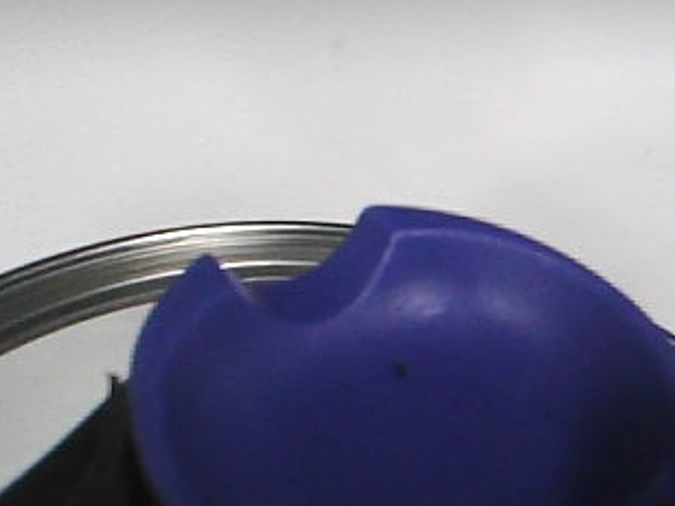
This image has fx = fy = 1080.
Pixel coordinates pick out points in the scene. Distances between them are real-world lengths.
**How long would a straight line from point column 645, row 476 to point column 272, row 316 be?**
44 mm

**Compute the depth of point column 285, row 318 in camera coordinates.**
126 mm

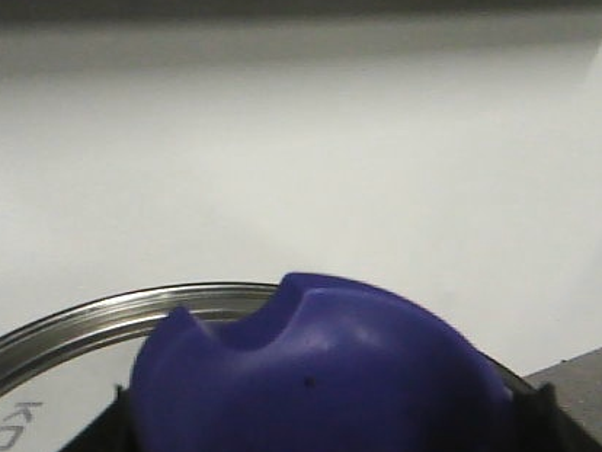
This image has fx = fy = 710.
**How long would a straight line from point column 6, row 186 to point column 66, row 96 be?**
43 mm

**Compute the depth of point column 343, row 250 in camera coordinates.**
395 mm

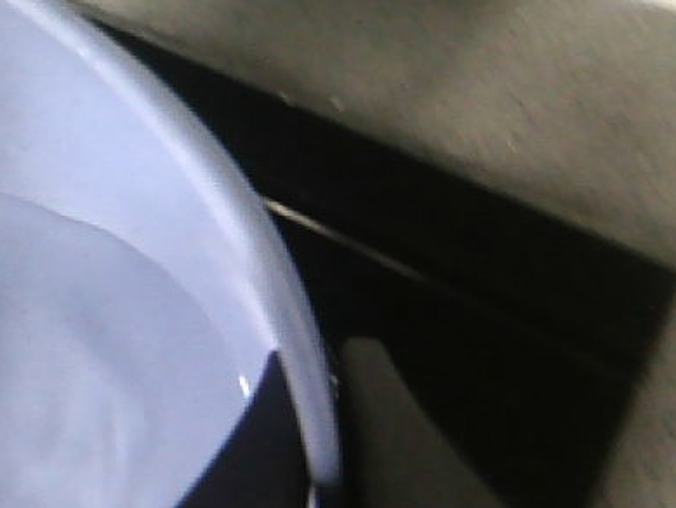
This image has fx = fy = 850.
**How long would a straight line from point column 591, row 23 to point column 624, row 256 be?**
108 mm

**Compute the depth of point column 591, row 23 in camera coordinates.**
365 mm

